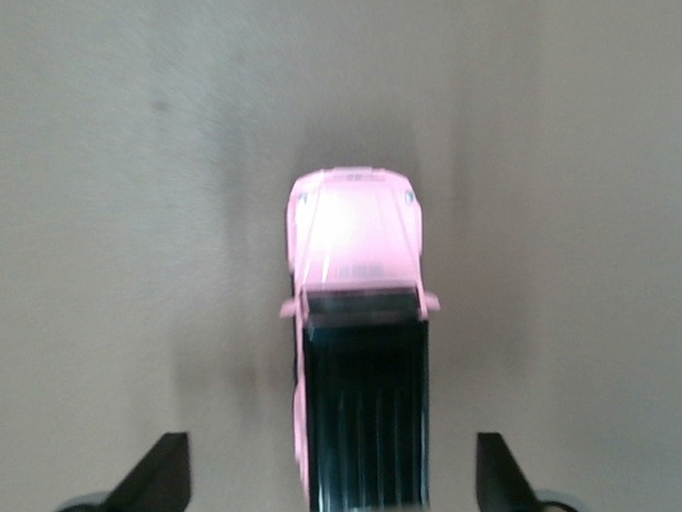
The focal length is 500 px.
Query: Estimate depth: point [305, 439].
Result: Looks like 0.154 metres.
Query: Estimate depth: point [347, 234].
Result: Looks like 0.161 metres.
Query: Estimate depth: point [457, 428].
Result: Looks like 0.216 metres.
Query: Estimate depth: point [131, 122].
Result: Looks like 0.192 metres.
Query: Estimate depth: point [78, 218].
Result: Looks like 0.194 metres.
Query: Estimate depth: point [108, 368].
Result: Looks like 0.201 metres.
